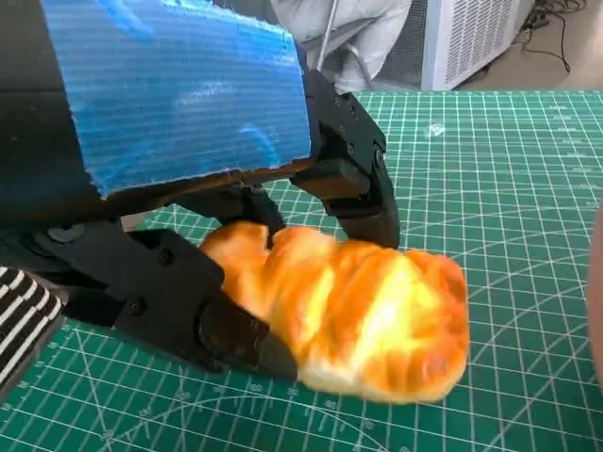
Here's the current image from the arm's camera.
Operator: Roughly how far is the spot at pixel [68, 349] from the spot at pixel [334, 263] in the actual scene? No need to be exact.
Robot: approx. 14 cm
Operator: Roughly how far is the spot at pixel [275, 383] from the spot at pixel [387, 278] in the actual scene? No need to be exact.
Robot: approx. 7 cm
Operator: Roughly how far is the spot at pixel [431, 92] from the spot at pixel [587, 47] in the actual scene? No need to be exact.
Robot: approx. 191 cm
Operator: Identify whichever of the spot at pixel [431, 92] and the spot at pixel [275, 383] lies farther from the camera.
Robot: the spot at pixel [431, 92]
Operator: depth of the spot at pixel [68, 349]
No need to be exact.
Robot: approx. 18 cm
